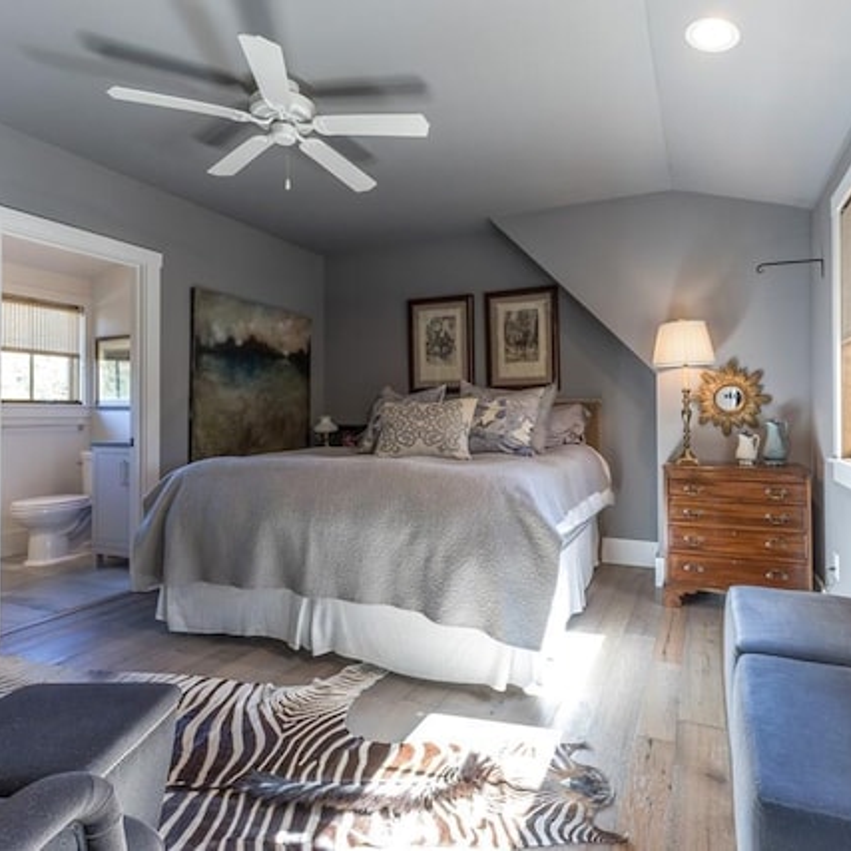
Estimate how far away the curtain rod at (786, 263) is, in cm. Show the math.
Edge pixels: (755, 266), (825, 266)
Real size ≈ 41.3 cm
Apparent size = 825 − 755 = 70 px
Focal length ≈ 560 px
Distance = focal length × real size / apparent size = 560 × 41.3 / 70 = 330.4 cm
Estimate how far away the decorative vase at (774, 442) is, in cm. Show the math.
Edge pixels: (777, 420), (774, 463)
Real size ≈ 24.7 cm
Apparent size = √((777 − 774)² + (463 − 420)²) = 43 px
Distance = focal length × real size / apparent size = 560 × 24.7 / 43 = 321.7 cm
